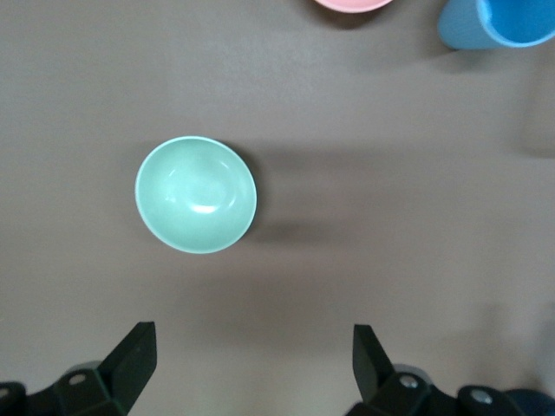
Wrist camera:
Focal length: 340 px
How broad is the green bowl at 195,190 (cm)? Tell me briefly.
To fit around the green bowl at 195,190, the fingers should spread 13.5cm.
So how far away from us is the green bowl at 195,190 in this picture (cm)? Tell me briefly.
Relative to the camera, the green bowl at 195,190 sits at a depth of 41.8cm.
